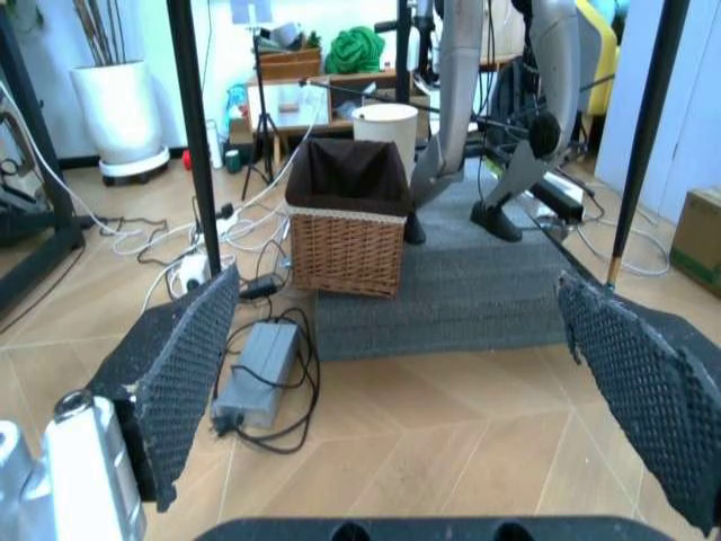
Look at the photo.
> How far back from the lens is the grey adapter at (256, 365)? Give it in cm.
Roughly 94.2cm from the viewpoint.
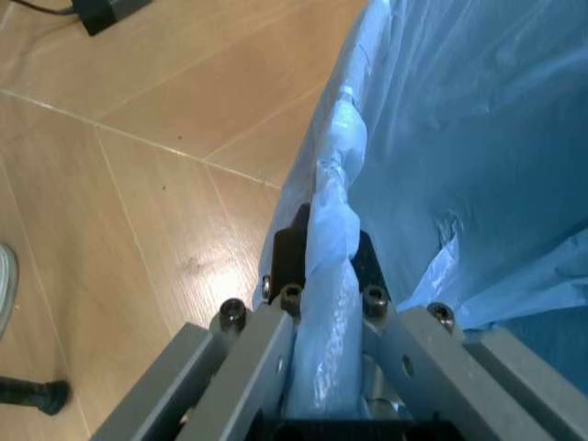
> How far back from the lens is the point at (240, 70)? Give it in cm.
Roughly 55.2cm from the viewpoint.
